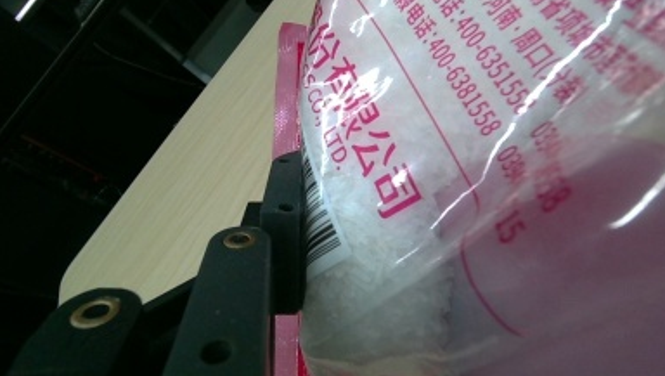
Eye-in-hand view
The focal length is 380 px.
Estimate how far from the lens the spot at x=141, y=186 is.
About 458 millimetres from the camera.

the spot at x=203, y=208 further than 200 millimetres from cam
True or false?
True

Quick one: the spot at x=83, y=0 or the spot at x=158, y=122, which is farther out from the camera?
It's the spot at x=158, y=122.

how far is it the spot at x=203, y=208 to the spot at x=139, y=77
It comes to 1240 millimetres.

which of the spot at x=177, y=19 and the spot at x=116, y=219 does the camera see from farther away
Farther: the spot at x=177, y=19

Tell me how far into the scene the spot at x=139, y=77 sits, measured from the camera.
That's 1341 millimetres.

